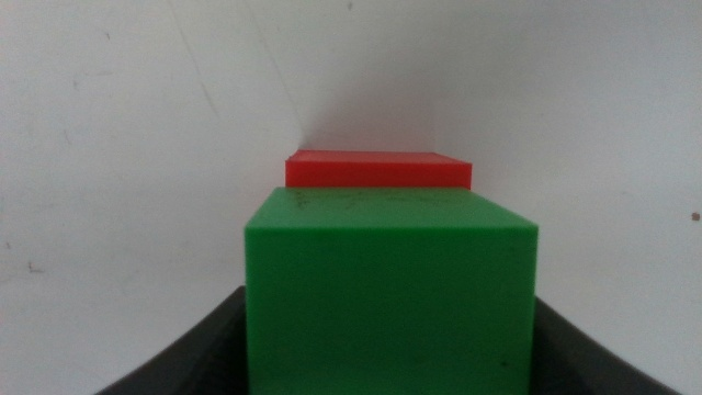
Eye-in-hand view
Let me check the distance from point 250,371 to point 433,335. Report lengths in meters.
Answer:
0.034 m
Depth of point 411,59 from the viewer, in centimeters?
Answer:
17.5 cm
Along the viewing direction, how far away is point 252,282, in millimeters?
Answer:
88 mm
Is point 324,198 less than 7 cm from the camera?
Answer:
no
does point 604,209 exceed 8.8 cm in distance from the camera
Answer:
yes
